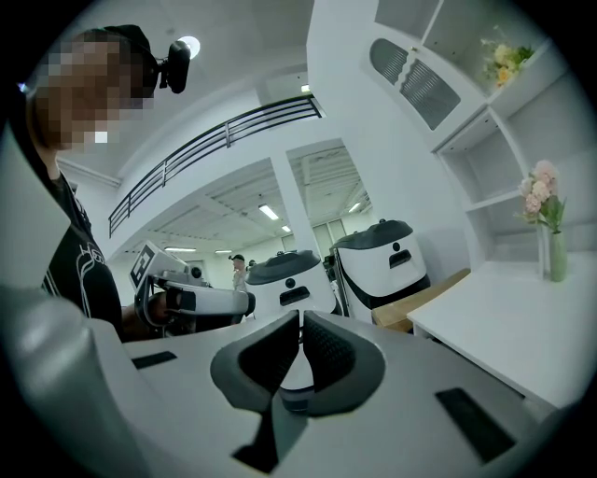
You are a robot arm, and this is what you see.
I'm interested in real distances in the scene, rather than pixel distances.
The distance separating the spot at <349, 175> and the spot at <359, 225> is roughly 303 cm.
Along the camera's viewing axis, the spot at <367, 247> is 79 cm out.
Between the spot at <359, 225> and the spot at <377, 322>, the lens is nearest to the spot at <377, 322>.
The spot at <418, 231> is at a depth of 93 cm.
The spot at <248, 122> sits 201 cm from the camera.
